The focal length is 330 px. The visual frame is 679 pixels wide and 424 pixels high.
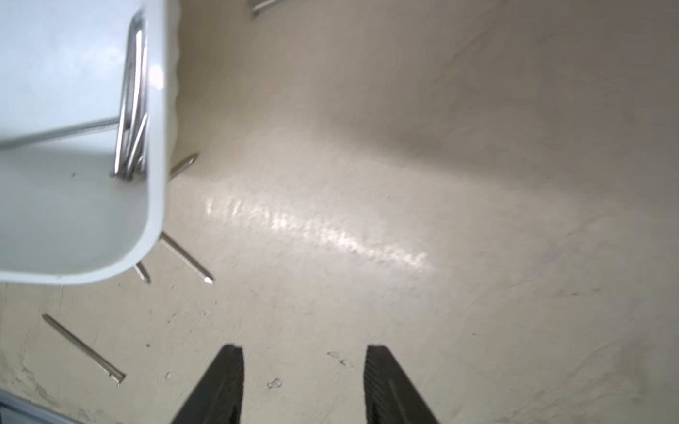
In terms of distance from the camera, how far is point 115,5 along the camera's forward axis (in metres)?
0.136

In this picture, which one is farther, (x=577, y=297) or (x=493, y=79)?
(x=577, y=297)

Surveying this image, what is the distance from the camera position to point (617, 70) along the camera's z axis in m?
0.134

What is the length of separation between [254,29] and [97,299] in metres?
0.202

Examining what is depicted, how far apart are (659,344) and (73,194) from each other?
0.972ft

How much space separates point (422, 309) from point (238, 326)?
0.365 feet

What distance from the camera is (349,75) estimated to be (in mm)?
144

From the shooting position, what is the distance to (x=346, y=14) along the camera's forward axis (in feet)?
0.441

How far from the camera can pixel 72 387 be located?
0.254 meters

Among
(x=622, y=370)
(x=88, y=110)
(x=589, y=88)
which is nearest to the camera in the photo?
(x=589, y=88)

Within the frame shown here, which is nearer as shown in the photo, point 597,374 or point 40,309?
point 597,374

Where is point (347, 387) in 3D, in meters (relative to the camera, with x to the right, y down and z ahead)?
(0.004, 0.100, 0.212)

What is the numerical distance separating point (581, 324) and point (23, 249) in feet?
0.850

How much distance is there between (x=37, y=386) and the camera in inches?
10.26

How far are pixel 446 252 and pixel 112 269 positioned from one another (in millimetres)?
151

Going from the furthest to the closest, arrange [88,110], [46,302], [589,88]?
[46,302] → [88,110] → [589,88]

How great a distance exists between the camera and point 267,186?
6.62 inches

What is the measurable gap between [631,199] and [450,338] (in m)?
0.100

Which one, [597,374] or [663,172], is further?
[597,374]

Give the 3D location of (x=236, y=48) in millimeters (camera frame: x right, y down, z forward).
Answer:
(-49, -72, 144)

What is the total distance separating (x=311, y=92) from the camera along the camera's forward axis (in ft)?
0.486

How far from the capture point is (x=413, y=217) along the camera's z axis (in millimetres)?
166

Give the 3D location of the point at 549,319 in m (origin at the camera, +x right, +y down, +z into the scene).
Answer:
(0.101, 0.048, 0.177)
